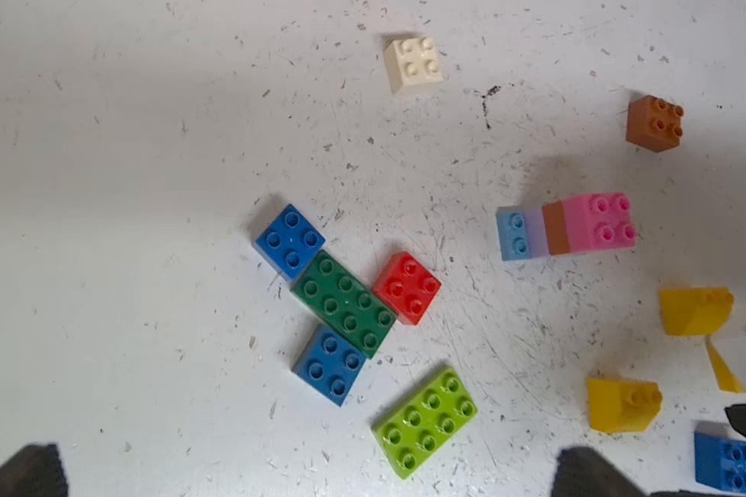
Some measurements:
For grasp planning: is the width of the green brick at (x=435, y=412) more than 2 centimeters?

yes

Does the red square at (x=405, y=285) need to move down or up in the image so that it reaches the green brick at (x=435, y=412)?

down

